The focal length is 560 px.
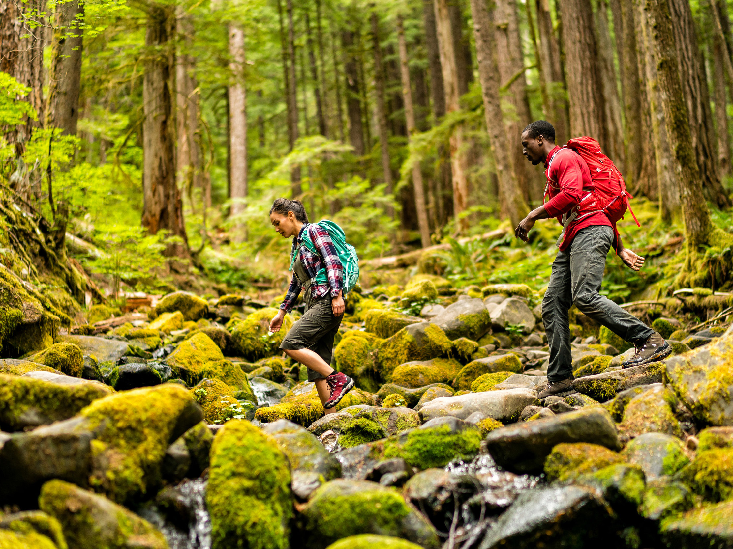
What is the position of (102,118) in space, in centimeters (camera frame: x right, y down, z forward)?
(-834, -495, 1761)

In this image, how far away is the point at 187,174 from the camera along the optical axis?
13.1 metres

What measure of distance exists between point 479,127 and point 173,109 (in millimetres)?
9509

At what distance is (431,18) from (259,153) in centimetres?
1001

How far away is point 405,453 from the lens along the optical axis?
3.54m

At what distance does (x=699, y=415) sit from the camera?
359cm

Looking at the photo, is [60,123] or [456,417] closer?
[456,417]

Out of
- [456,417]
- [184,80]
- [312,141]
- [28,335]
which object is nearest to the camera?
[456,417]

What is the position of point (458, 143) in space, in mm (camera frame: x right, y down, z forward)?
(2776, -3968, 17018)

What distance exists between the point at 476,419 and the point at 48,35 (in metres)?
8.11

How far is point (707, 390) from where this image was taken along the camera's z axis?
140 inches

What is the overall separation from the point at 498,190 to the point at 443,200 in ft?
21.0

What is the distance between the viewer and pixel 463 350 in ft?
21.8

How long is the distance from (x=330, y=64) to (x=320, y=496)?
28.8 meters

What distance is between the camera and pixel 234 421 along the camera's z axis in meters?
3.33

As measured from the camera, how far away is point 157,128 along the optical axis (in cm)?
1205

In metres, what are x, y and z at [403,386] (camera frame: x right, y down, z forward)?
(0.40, 1.22, 6.08)

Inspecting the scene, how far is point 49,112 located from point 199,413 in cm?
694

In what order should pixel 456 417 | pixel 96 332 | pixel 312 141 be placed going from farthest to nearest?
1. pixel 312 141
2. pixel 96 332
3. pixel 456 417

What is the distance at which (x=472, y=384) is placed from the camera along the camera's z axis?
5.58 metres

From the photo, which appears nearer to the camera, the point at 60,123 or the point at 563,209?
the point at 563,209

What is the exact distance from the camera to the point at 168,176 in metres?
12.2

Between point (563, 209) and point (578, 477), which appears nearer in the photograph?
point (578, 477)
